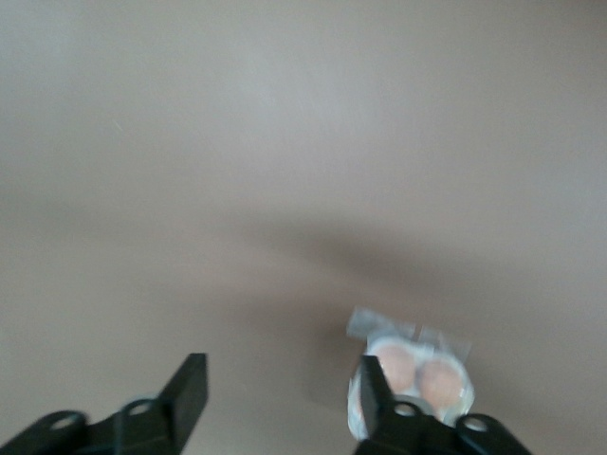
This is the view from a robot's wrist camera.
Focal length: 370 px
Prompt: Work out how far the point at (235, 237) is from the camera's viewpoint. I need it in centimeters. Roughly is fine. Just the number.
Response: 38

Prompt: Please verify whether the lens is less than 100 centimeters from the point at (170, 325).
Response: yes

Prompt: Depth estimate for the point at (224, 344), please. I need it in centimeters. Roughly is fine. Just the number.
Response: 41

